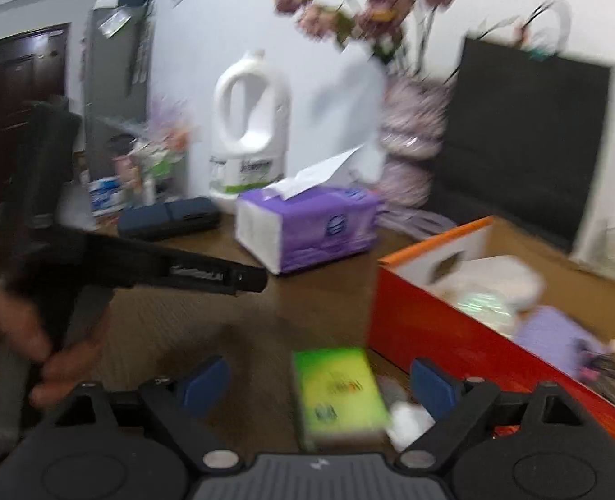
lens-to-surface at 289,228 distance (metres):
0.316
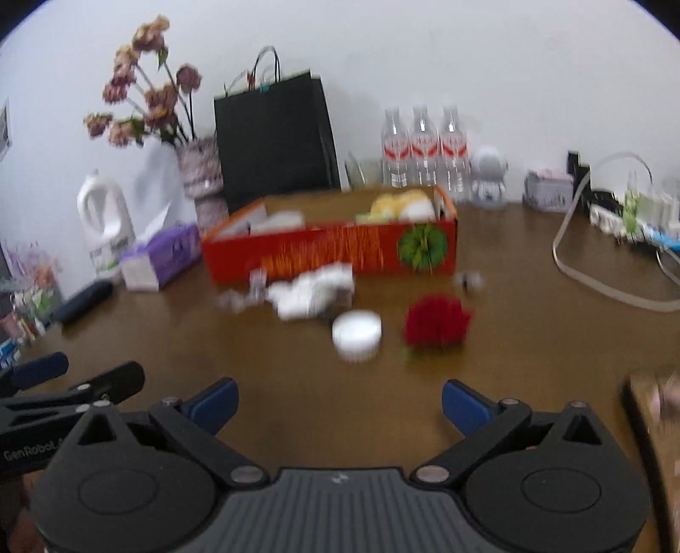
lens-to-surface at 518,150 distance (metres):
0.581
